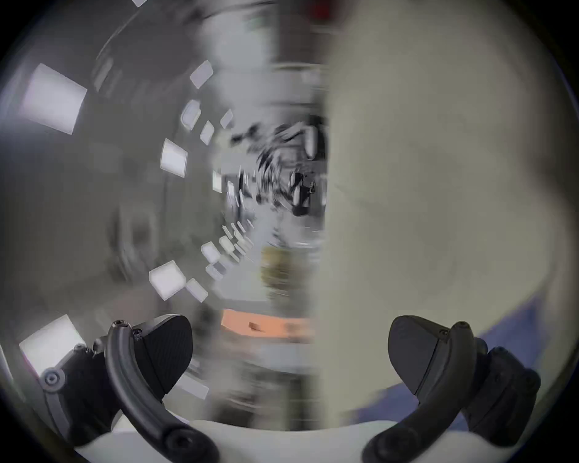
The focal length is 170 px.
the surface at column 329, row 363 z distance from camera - 62.4 centimetres.
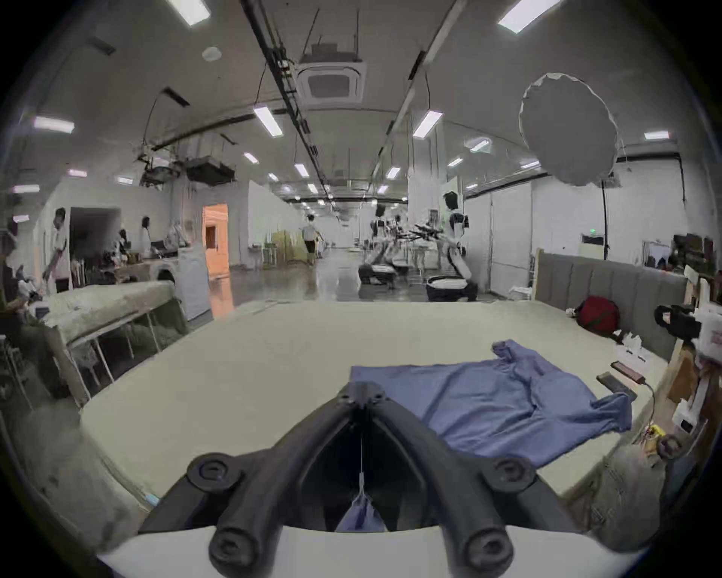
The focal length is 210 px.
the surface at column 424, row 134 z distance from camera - 396.3 centimetres.
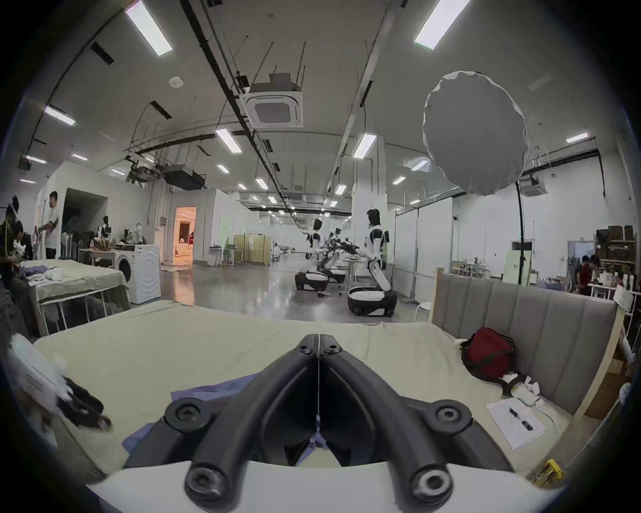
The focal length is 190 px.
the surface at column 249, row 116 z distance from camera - 270.3 centimetres.
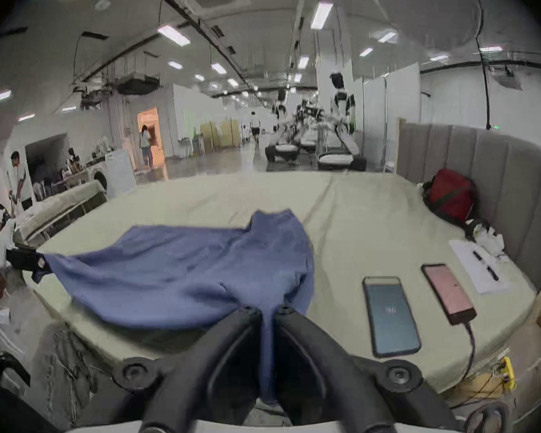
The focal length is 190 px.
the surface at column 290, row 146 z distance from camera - 382.5 centimetres.
